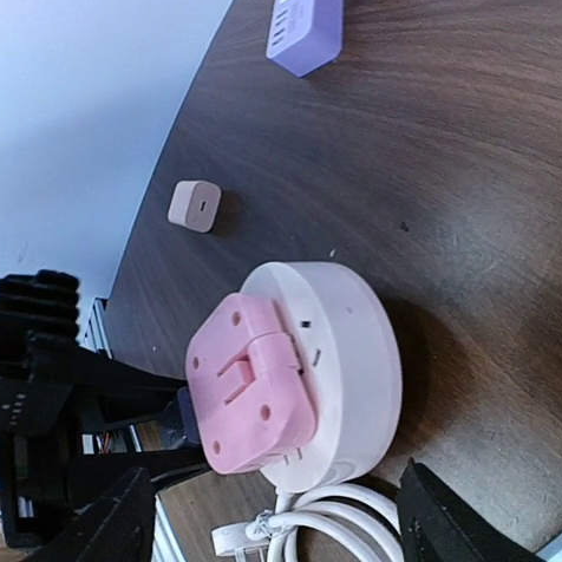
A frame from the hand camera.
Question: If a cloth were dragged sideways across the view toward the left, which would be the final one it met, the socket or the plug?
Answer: The plug.

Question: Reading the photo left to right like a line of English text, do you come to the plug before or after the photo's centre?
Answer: Before.

